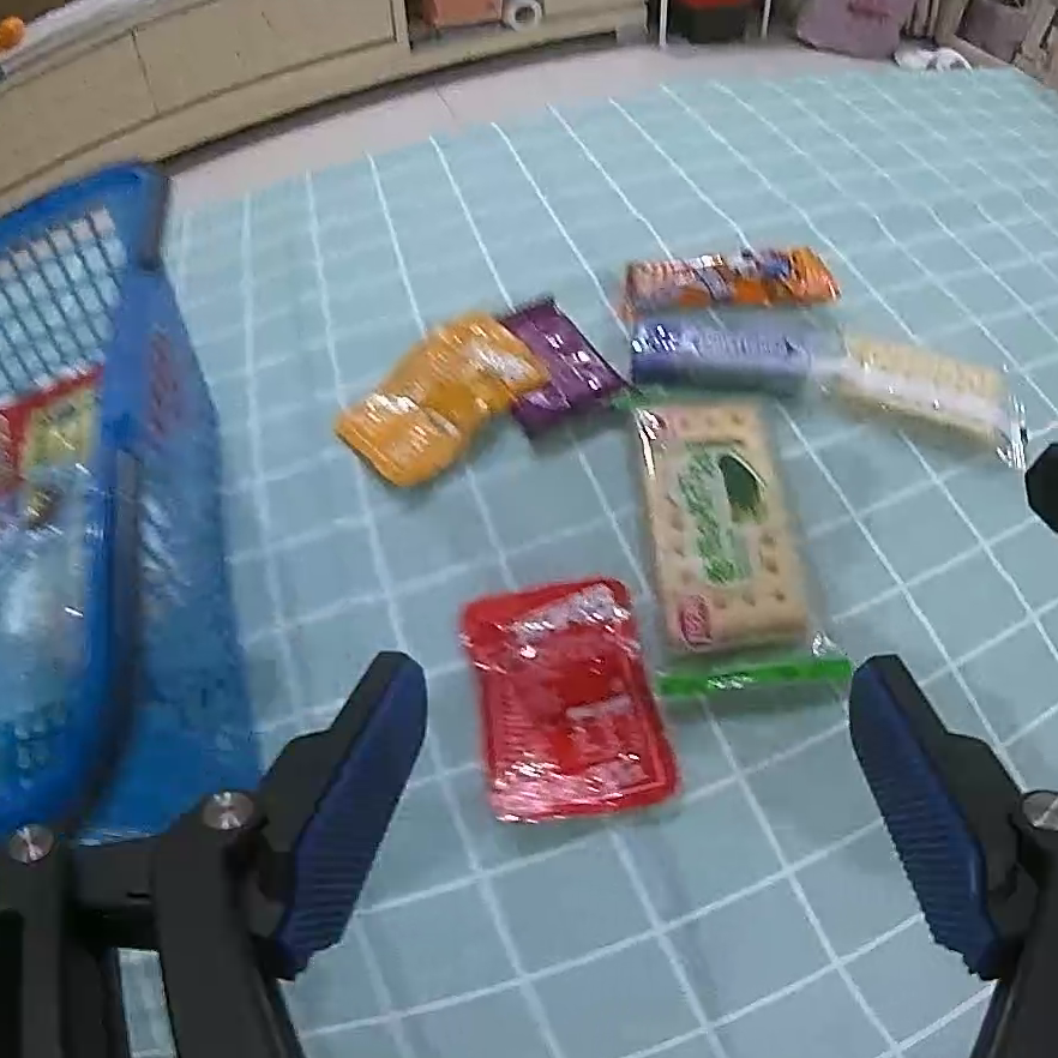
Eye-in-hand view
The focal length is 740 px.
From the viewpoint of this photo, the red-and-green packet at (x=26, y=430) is 0.246m away.
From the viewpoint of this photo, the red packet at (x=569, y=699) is 0.233m away.
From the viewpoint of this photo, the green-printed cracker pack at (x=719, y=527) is 0.268m away.
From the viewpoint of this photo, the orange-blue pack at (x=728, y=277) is 0.344m away.
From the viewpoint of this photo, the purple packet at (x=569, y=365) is 0.318m away.
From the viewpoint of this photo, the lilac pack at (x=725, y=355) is 0.319m away.
